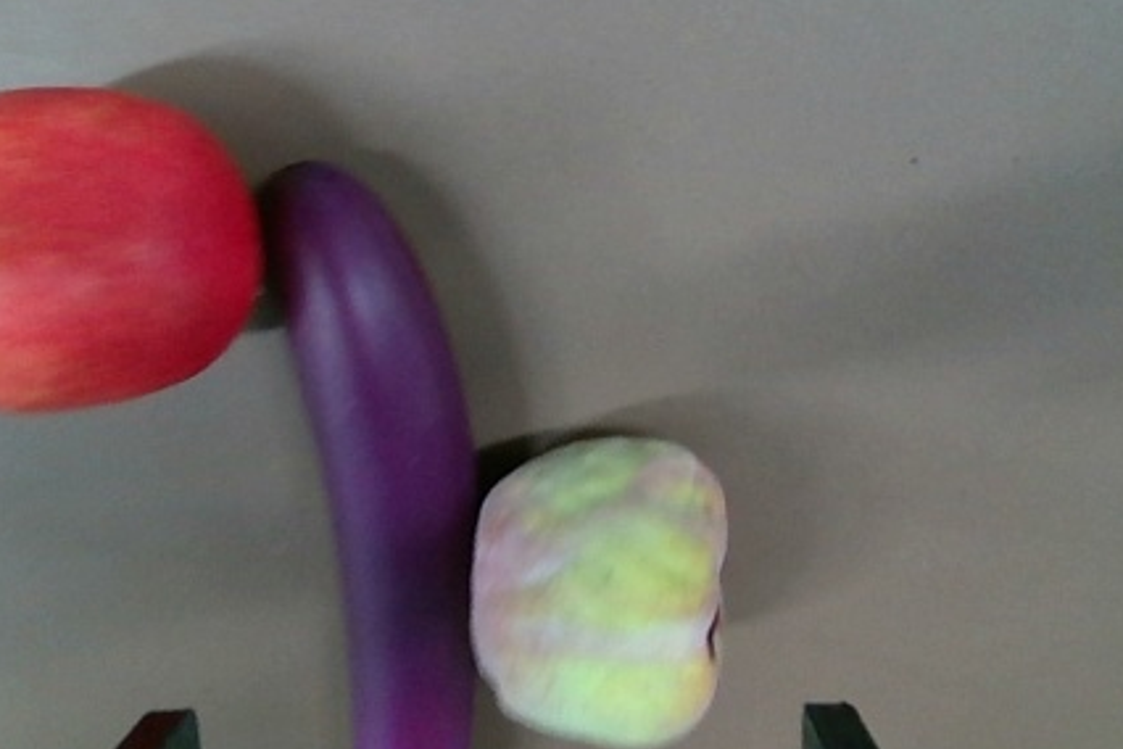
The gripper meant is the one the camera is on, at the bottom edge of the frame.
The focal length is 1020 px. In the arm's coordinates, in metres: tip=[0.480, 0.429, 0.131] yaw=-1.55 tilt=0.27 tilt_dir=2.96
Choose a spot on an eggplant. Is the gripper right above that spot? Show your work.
Eggplant: pixel (380, 481)
Going straight down, the gripper lands at: (551, 399)
Offset right in the image ≈ -0.041 m
Offset up in the image ≈ -0.007 m
Image right, in the arm's axes = (cos(yaw), sin(yaw)) = (cos(-1.55), sin(-1.55)) = (0.021, -1.000)
Image up, in the arm's axes = (-sin(yaw), cos(yaw)) = (1.000, 0.021)
Move = offset right × image right + offset up × image up = -0.041 × (0.021, -1.000) + (-0.007) × (1.000, 0.021) = (-0.008, 0.041) m
Target = tip + move = (0.480, 0.429) + (-0.008, 0.041) = (0.472, 0.470) m
Distance to move = √((-0.008)² + 0.041²) = 0.042 m
Lined up (within 0.02 m)? 0.042 ≥ 0.02, so no
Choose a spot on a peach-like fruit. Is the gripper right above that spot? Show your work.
Peach-like fruit: pixel (599, 589)
Going straight down, the gripper lands at: (551, 399)
Offset right in the image ≈ 0.015 m
Offset up in the image ≈ -0.023 m
Image right, in the arm's axes = (cos(yaw), sin(yaw)) = (cos(-1.55), sin(-1.55)) = (0.021, -1.000)
Image up, in the arm's axes = (-sin(yaw), cos(yaw)) = (1.000, 0.021)
Move = offset right × image right + offset up × image up = 0.015 × (0.021, -1.000) + (-0.023) × (1.000, 0.021) = (-0.023, -0.015) m
Target = tip + move = (0.480, 0.429) + (-0.023, -0.015) = (0.457, 0.414) m
Distance to move = √((-0.023)² + (-0.015)²) = 0.027 m
Lined up (within 0.02 m)? 0.027 ≥ 0.02, so no
